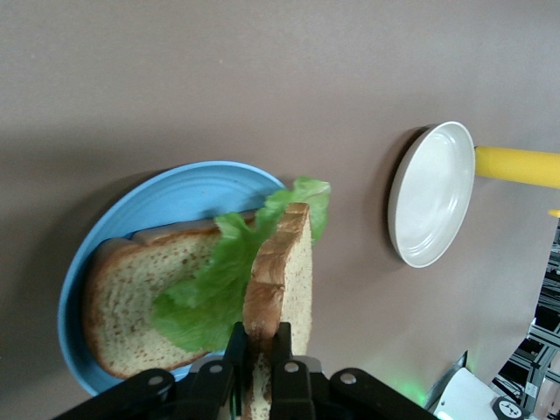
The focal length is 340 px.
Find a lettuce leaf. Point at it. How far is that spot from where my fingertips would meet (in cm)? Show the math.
Where the fingertips would meet: at (261, 342), depth ≈ 16.4 cm
Lettuce leaf: at (197, 311), depth ≈ 24.8 cm
Ahead = object depth - fingertip depth = 24.8 - 16.4 = 8.4 cm
Right of the fingertips ≈ -5.2 cm
Down from the fingertips ≈ 0.9 cm
Distance = sqrt(ahead^2 + right^2 + down^2) = sqrt(8.4^2 + (-5.2)^2 + 0.9^2) = 9.9 cm
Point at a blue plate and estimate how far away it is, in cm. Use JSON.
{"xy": [203, 190], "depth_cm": 25.5}
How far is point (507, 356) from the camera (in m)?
1.096
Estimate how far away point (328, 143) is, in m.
0.331
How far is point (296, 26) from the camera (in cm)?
27.5
